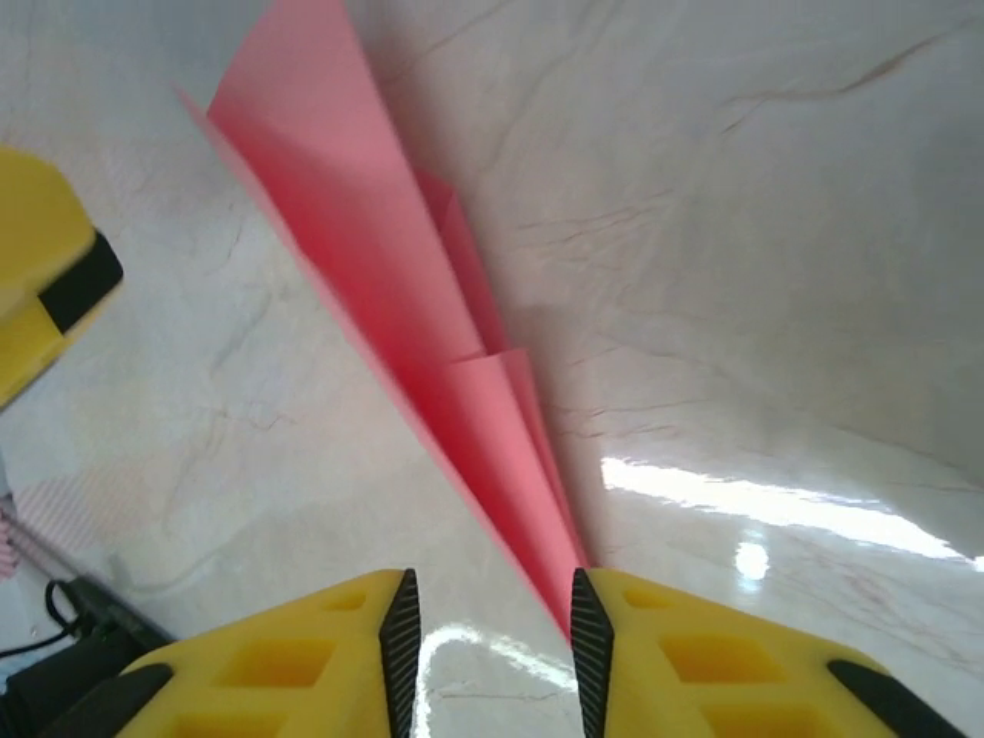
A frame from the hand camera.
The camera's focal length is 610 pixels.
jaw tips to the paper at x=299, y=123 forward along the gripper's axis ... 0.114 meters
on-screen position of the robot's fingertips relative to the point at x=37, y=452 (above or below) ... below
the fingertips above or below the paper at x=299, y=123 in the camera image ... below
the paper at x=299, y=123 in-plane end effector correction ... 0.054 meters left / 0.060 meters up
